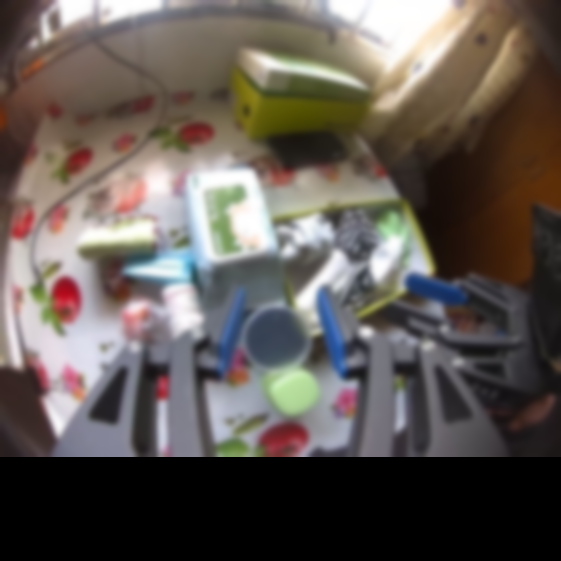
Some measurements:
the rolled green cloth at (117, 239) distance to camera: 19.2 cm
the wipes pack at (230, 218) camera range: 22.1 cm
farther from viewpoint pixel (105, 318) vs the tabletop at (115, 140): The tabletop at (115, 140)
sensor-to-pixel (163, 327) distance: 19.6 cm
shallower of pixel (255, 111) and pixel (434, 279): Pixel (434, 279)
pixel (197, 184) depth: 23.5 cm
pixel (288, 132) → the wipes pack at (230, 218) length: 25.9 cm
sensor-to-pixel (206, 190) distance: 23.1 cm
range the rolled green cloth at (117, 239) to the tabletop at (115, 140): 24.8 cm
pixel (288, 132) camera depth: 38.9 cm
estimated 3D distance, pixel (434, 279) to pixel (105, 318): 36.1 cm
